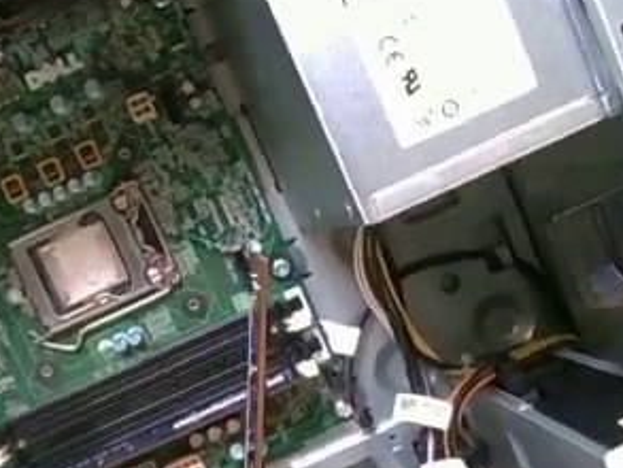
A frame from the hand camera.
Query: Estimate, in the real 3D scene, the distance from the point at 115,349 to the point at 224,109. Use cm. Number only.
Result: 11.9
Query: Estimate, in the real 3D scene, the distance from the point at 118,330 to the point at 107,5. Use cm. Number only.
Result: 14.5
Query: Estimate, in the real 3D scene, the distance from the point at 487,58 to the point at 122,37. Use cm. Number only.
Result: 18.5
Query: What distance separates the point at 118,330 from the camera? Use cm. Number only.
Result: 37.7
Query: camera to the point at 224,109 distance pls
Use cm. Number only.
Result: 38.4
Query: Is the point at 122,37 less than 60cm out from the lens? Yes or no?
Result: yes
